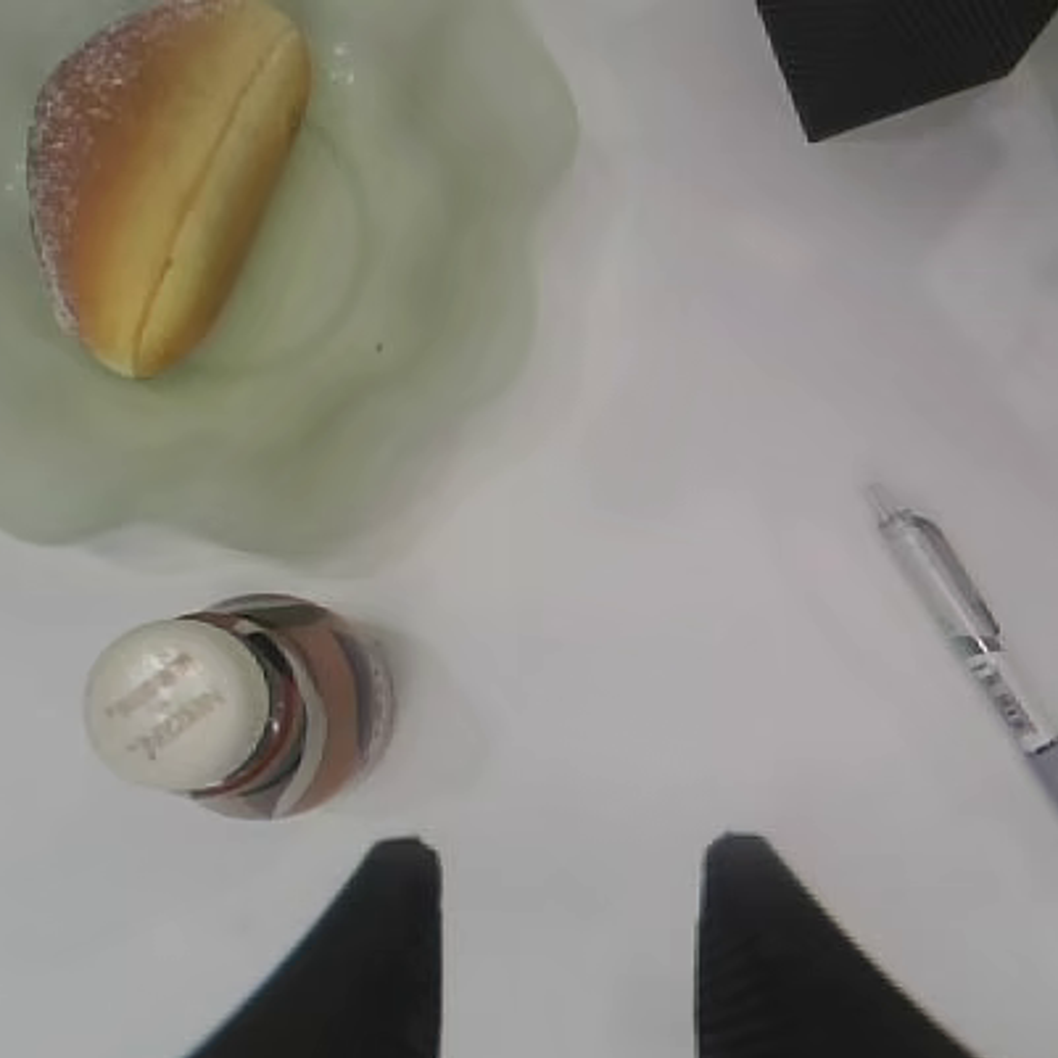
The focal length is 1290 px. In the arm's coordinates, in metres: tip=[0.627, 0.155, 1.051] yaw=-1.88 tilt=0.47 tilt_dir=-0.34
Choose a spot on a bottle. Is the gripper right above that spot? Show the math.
Bottle: pixel (246, 705)
Where the gripper would land: (541, 782)
Offset right in the picture: about -0.056 m
Offset up in the picture: about 0.022 m
Picture right, in the arm's axes = (cos(yaw), sin(yaw)) = (cos(-1.88), sin(-1.88)) = (-0.304, -0.953)
Picture up, in the arm's axes = (-sin(yaw), cos(yaw)) = (0.953, -0.304)
Move = offset right * picture right + offset up * picture up = -0.056 * (-0.304, -0.953) + 0.022 * (0.953, -0.304) = (0.038, 0.047) m
Target = tip + move = (0.627, 0.155) + (0.038, 0.047) = (0.665, 0.202) m
Distance to move = sqrt(0.038^2 + 0.047^2) = 0.060 m
Lined up (within 0.02 m)? 0.060 >= 0.02, so no
